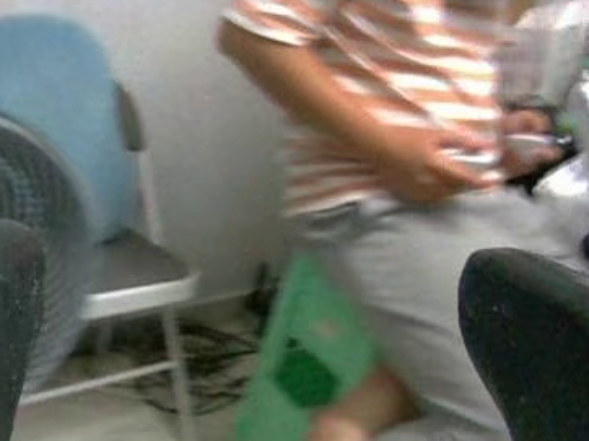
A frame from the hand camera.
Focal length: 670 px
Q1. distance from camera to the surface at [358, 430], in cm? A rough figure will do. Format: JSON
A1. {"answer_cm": 93}

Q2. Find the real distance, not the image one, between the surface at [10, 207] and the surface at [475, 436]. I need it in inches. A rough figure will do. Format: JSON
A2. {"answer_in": 23}

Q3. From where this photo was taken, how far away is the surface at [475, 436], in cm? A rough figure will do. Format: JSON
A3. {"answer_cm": 79}

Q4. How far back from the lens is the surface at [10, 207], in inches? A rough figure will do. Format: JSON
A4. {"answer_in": 20}

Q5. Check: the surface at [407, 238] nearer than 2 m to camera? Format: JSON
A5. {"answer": true}

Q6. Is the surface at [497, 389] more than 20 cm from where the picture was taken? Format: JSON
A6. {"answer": false}

